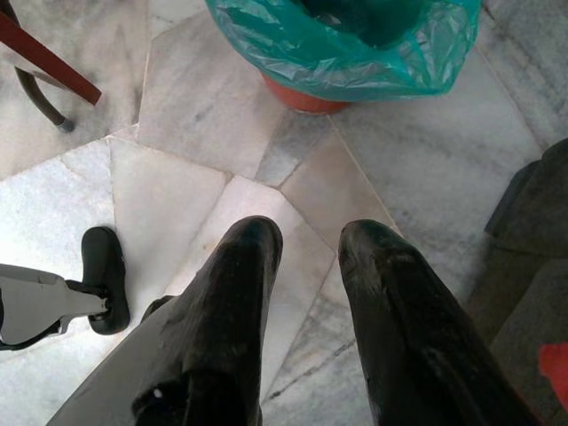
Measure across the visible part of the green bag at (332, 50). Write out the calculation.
Physical size ≈ 22.5 cm
Edges: (237, 50), (469, 50)
Apparent size = 469 - 237 = 232 px
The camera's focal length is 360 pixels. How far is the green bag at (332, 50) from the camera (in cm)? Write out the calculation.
Distance from the camera = focal length × physical size / apparent size = 360 × 22.5 / 232 = 34.9 cm
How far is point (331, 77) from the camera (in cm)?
35.4
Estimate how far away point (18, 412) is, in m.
0.63
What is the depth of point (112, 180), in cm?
63.8
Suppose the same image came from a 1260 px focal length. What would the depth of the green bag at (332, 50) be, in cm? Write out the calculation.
Distance from the camera = focal length × physical size / apparent size = 1260 × 22.5 / 232 = 122.2 cm
